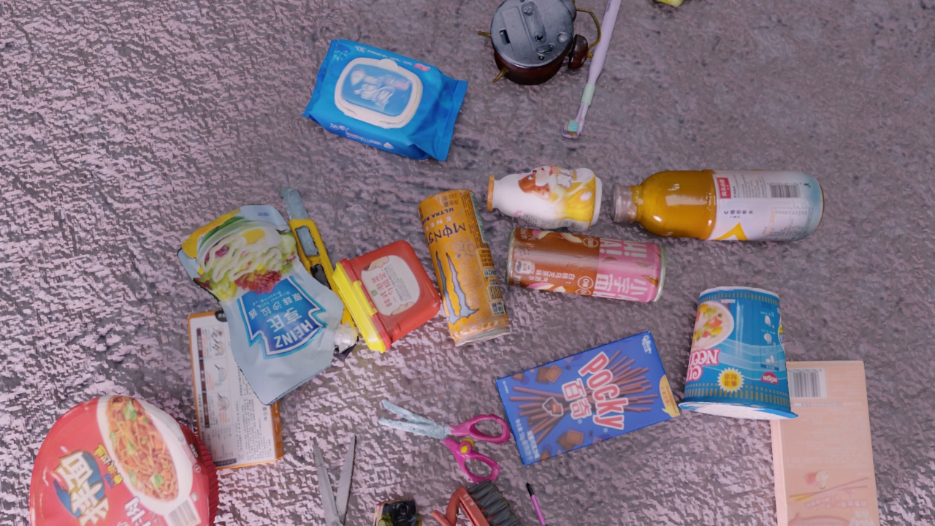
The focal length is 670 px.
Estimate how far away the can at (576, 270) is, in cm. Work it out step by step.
Opposite edges: (507, 256), (664, 276)
True size across the view: about 15.2 cm
Size in pixels = sqrt((664 - 507)^2 + (276 - 256)^2) = 158 px
Depth = focal length * true size / size in pixels = 670 * 15.2 / 158 = 64.5 cm
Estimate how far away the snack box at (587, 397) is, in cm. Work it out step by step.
Opposite edges: (508, 421), (664, 369)
True size across the view: about 15.8 cm
Size in pixels = sqrt((664 - 508)^2 + (421 - 369)^2) = 164 px
Depth = focal length * true size / size in pixels = 670 * 15.8 / 164 = 64.5 cm
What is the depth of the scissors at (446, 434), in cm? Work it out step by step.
Opposite edges: (377, 420), (509, 438)
True size across the view: about 12.8 cm
Size in pixels = sqrt((509 - 377)^2 + (438 - 420)^2) = 133 px
Depth = focal length * true size / size in pixels = 670 * 12.8 / 133 = 64.5 cm
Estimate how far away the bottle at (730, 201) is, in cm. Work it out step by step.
Opposite edges: (613, 205), (823, 205)
True size across the view: about 20.1 cm
Size in pixels = 823 - 613 = 210 px
Depth = focal length * true size / size in pixels = 670 * 20.1 / 210 = 64.1 cm
